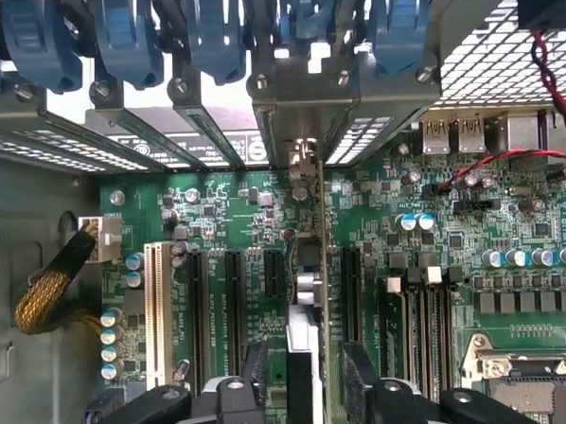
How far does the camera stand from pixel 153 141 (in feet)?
0.443

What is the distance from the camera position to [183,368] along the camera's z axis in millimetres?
196

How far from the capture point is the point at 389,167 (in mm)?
204

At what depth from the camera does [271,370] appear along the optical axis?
20.1 cm

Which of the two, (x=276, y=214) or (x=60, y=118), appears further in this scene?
(x=276, y=214)

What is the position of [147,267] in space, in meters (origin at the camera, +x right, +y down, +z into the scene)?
(-0.070, 0.029, 0.190)

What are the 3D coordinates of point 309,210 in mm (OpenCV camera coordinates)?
(14, -1, 204)

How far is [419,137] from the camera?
0.623 ft

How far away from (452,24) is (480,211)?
138 mm

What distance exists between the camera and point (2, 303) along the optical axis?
0.468 feet

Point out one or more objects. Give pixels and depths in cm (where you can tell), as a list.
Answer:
- green motherboard (210, 209): 20.4 cm
- braided cable (48, 290)
- gpu (301, 295): 14.4 cm

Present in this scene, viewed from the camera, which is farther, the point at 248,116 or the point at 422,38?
the point at 248,116

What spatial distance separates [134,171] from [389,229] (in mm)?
140

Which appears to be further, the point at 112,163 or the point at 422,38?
the point at 112,163

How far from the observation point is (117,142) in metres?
0.134

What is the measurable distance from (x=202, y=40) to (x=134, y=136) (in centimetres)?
6.0

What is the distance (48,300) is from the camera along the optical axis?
13.5 centimetres

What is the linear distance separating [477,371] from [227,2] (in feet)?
0.688
